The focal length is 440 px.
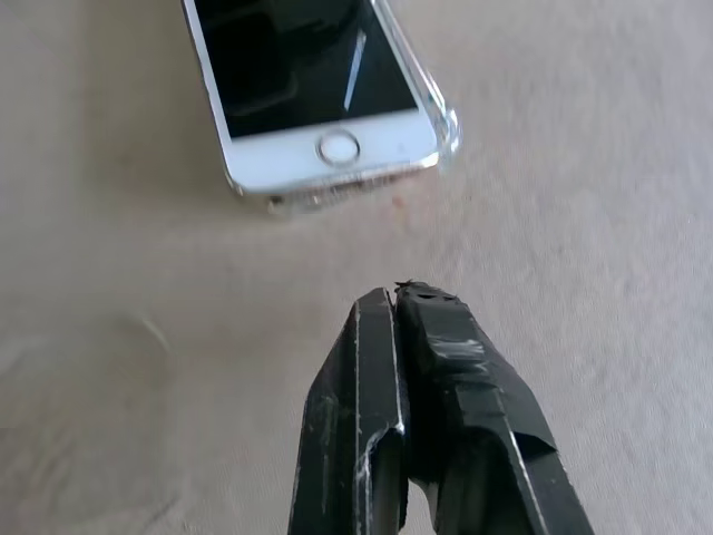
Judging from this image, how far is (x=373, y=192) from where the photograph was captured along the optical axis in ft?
0.438

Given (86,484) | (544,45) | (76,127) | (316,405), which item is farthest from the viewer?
(544,45)

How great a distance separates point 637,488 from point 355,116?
0.129 metres

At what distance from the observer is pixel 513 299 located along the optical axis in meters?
0.129

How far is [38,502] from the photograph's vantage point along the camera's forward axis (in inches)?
4.11

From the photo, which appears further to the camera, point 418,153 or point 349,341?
point 418,153

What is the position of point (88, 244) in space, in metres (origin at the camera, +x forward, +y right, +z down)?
(0.123, -0.073, -0.006)

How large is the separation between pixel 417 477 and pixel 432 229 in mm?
80

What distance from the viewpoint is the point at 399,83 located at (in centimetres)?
14.2

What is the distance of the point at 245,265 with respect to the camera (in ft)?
0.407

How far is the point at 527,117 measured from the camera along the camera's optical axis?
0.485ft

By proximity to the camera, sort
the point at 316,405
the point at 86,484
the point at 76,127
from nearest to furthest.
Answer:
1. the point at 316,405
2. the point at 86,484
3. the point at 76,127

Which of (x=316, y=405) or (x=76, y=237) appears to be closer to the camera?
(x=316, y=405)

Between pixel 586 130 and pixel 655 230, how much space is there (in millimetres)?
40

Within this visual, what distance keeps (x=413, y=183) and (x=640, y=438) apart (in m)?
0.095

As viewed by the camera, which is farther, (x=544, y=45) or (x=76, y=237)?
(x=544, y=45)

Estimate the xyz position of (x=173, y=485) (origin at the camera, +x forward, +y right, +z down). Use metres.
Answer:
(0.107, -0.043, 0.054)

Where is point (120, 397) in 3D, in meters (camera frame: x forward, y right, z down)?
(0.112, -0.058, 0.033)

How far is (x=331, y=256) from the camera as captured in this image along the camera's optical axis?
127 mm

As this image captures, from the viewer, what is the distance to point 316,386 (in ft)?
0.221

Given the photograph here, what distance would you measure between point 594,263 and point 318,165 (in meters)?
0.089

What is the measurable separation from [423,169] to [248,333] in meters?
0.072

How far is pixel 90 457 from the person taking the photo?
0.108 metres
